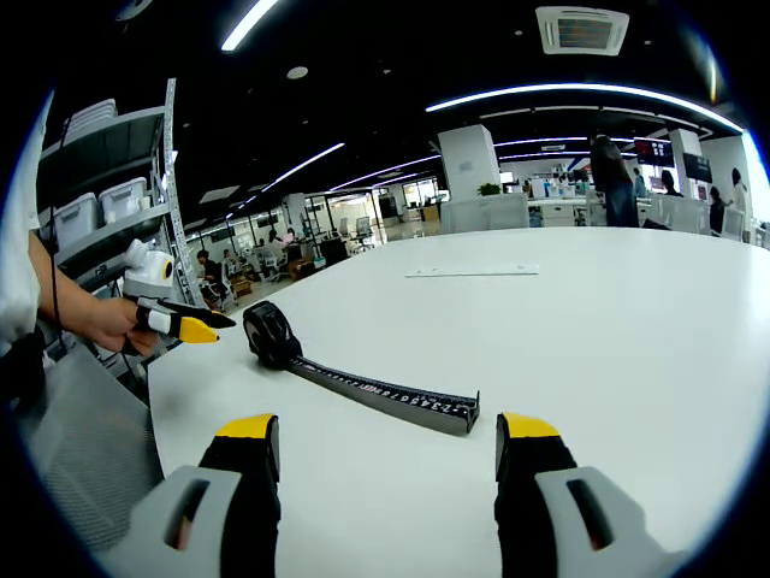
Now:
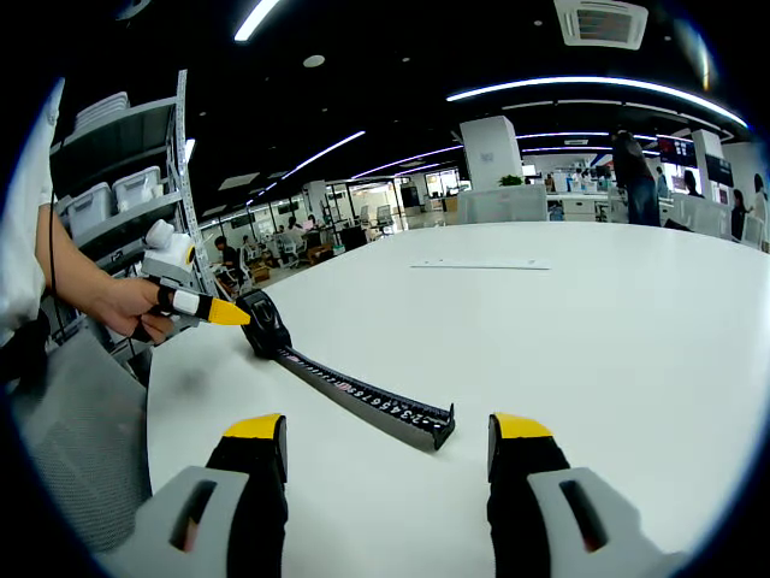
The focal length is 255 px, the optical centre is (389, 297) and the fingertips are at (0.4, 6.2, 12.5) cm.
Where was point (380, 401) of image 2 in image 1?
[408, 398]
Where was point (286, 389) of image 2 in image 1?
[303, 396]
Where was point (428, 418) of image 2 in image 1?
[457, 406]
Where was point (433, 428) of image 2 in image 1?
[464, 413]
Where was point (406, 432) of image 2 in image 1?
[437, 422]
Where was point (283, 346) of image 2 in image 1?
[295, 356]
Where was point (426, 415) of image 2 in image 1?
[454, 404]
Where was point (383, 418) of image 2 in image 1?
[413, 412]
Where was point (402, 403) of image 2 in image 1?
[430, 397]
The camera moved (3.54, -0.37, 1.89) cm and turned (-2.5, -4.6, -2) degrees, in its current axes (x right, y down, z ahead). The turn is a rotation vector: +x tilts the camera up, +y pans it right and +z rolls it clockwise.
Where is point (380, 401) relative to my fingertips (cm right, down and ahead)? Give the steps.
Same point in image 1: (408, 398)
Lens distortion: small
Corrected for the turn = (408, 398) rotated by (2.5, 4.6, 2) degrees = (425, 387)
Parallax in x = 425 - 380 = 45 px
Pixels from centre = 425 - 389 = 36 px
Depth = (focal length * move right - pixels from centre * move ahead) / parallax = (255 * 3.54 - 36 * 1.89) / 45 = (902.7 - 68.04) / 45 = 834.66 / 45 = 18.5 cm
Right of the camera ~ -0.7 cm
Down from the camera ~ 8.1 cm
From the fingertips = (right, down, depth) - fingertips = (-0.7, 8.1, 18.5) - (0.4, 6.2, 12.5) = (-1.1, 1.9, 6.0) cm
Would closing now pinch that exact spot? no
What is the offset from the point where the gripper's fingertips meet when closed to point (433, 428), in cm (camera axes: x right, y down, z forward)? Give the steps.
Same point in image 1: (464, 413)
Lens distortion: too large to triangulate
Depth ~ 14.0 cm
Right of the camera ~ 2.7 cm
Down from the camera ~ 8.0 cm
From the fingertips = (right, down, depth) - fingertips = (2.7, 8.0, 14.0) - (0.4, 6.2, 12.5) = (2.3, 1.8, 1.5) cm
Would closing now pinch that exact spot? no
